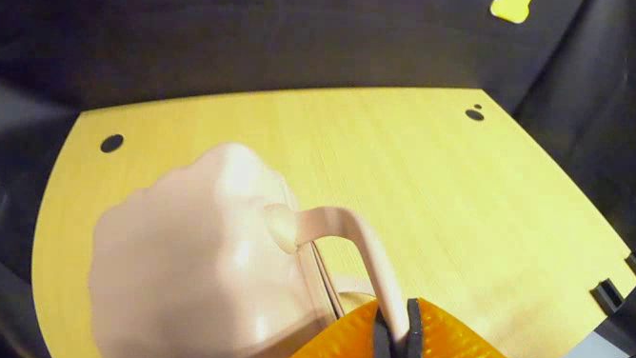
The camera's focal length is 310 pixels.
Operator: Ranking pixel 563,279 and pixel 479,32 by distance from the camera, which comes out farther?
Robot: Pixel 479,32
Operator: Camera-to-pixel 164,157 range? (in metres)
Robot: 0.496 meters
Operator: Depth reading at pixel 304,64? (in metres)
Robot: 0.586 meters
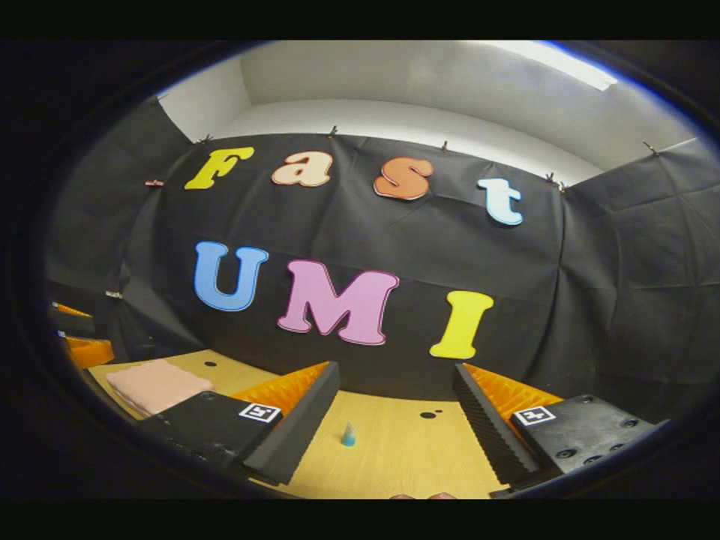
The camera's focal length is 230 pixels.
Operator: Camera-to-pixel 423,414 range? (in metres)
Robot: 0.662 meters
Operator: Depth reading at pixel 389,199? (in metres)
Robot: 0.787 meters
